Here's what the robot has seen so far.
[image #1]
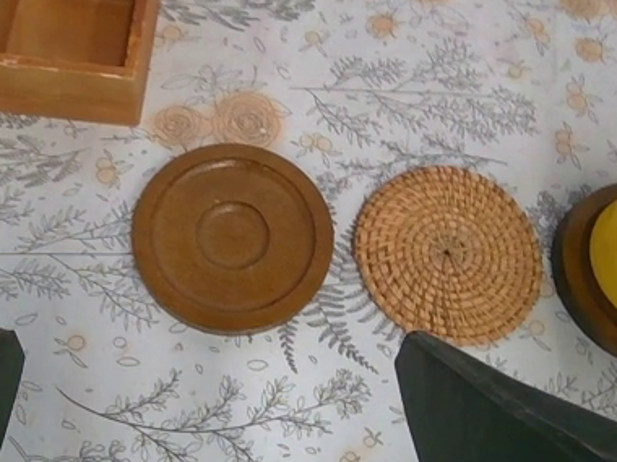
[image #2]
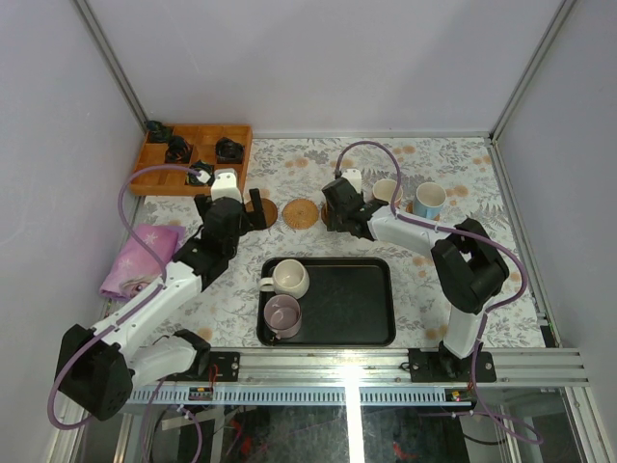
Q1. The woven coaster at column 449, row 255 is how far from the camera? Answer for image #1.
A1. 13.8 inches

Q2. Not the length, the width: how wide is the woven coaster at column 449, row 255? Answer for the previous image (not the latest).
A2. 4.2 inches

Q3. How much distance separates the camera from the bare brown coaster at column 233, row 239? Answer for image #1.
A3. 13.5 inches

